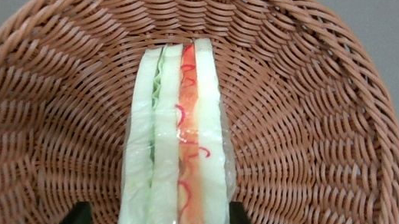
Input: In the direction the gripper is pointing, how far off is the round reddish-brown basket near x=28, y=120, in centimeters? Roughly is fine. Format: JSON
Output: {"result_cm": 6}
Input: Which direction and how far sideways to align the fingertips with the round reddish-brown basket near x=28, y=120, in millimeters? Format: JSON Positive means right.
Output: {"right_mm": -100}
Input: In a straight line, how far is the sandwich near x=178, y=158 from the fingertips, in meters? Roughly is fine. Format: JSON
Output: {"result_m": 0.04}
